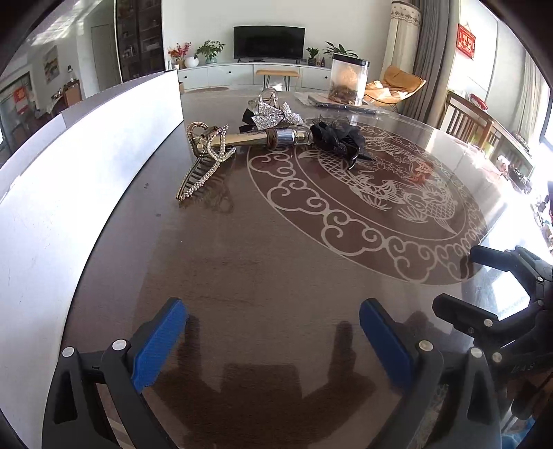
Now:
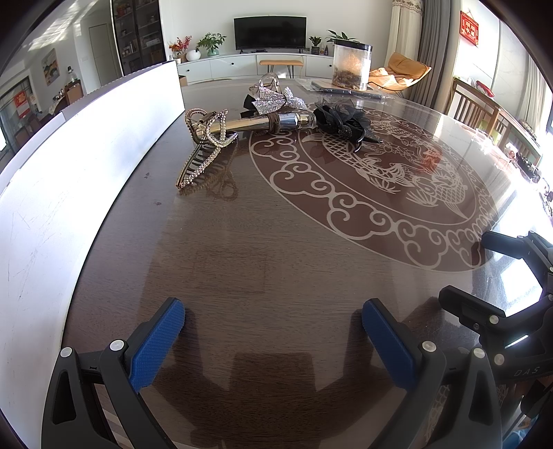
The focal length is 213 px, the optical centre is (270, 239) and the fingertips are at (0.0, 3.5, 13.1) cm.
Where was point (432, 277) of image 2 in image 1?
[421, 291]
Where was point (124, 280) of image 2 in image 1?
[122, 288]
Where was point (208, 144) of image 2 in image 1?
[208, 157]
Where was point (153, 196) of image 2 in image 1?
[153, 207]
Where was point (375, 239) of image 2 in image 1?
[367, 255]
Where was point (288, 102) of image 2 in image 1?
[285, 118]
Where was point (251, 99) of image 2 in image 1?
[250, 114]
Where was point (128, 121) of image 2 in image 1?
[128, 130]
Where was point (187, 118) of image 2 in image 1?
[188, 131]
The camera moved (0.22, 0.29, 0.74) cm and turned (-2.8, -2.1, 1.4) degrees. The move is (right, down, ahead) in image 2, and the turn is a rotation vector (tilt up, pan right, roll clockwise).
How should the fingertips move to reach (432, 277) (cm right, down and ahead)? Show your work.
Match in image 1: (421, 291)
Lens distortion: too large to triangulate
Depth ≈ 12.5 cm
Right of the camera ≈ 12.3 cm
Down from the camera ≈ 2.9 cm
Offset = (right, down, depth) − fingertips = (12.3, 2.9, 12.5) − (0.0, 3.5, 13.1) = (12.3, -0.6, -0.6) cm
Between the fingers? no
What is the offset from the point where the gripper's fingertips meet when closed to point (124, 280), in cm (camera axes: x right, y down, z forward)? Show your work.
Match in image 1: (122, 288)
Lens distortion: too large to triangulate
Depth ≈ 12.7 cm
Right of the camera ≈ -10.7 cm
Down from the camera ≈ 3.0 cm
Offset = (right, down, depth) − fingertips = (-10.7, 3.0, 12.7) − (0.0, 3.5, 13.1) = (-10.7, -0.5, -0.4) cm
Between the fingers? no
